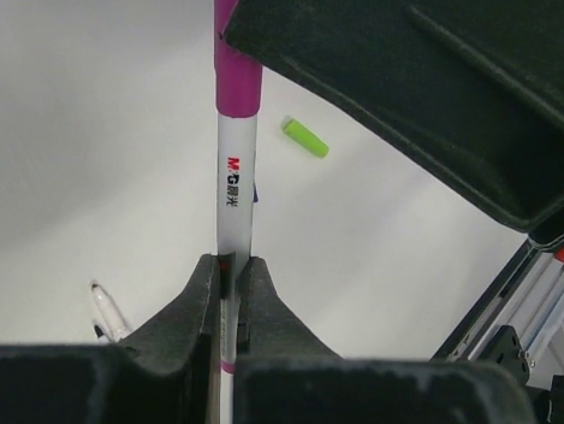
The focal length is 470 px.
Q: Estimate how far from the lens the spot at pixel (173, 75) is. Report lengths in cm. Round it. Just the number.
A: 31
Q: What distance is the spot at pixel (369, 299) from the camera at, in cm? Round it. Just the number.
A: 40
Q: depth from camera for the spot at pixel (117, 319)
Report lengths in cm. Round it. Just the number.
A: 26
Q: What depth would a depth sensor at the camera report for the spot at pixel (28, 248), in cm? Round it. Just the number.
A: 24
